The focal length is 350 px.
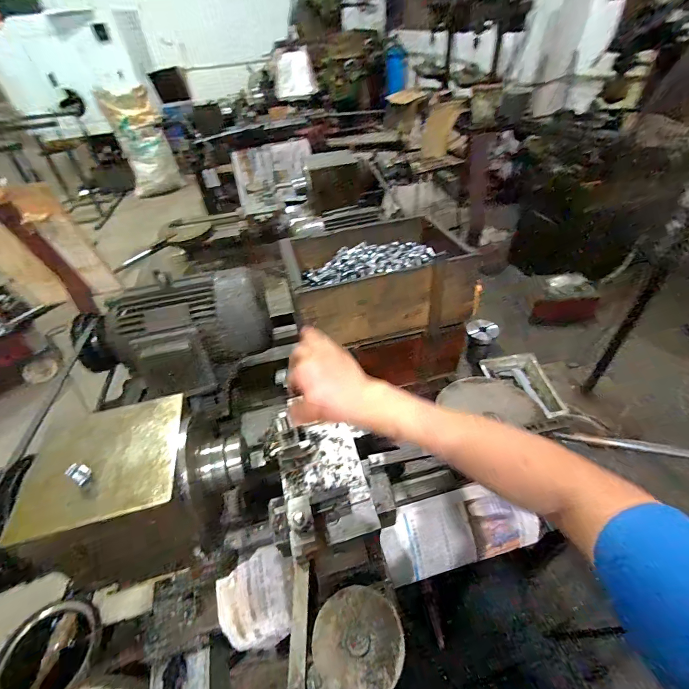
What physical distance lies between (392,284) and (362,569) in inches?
17.81

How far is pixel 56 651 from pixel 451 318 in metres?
0.850

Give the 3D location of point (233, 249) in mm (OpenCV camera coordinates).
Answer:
(-421, -359, 1330)

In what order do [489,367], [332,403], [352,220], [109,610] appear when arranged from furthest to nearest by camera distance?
1. [352,220]
2. [489,367]
3. [109,610]
4. [332,403]

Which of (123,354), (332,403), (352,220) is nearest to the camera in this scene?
(332,403)

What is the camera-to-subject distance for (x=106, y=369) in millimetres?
719

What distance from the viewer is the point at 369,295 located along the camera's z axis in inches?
25.78

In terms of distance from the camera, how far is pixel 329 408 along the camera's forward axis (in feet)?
1.206

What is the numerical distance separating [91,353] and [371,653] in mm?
707

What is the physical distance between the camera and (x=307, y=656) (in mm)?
377

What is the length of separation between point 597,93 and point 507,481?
99.67 inches

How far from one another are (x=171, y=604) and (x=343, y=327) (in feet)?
1.772

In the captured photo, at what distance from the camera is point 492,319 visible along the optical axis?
2295 millimetres

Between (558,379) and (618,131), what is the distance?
1.219 m

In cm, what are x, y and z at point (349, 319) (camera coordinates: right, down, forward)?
(0.9, -4.7, 67.2)

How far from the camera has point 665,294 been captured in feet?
4.209

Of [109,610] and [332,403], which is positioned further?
[109,610]

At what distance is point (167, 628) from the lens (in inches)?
21.85

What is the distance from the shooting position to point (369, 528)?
17.22 inches

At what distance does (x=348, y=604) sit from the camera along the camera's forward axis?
1.326 feet

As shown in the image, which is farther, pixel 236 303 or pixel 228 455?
pixel 236 303

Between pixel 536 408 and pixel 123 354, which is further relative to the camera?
pixel 123 354

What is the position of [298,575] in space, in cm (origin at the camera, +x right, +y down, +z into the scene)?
(-5.6, 28.0, 42.5)
